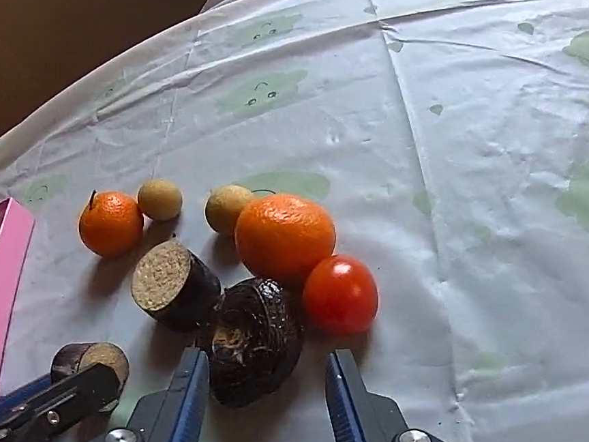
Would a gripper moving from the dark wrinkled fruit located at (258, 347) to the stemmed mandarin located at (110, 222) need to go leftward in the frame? yes
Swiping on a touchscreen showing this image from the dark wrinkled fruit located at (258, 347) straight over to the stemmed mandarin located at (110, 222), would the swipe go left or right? left
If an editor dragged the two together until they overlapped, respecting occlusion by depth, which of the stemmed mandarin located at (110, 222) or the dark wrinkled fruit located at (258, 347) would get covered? the stemmed mandarin
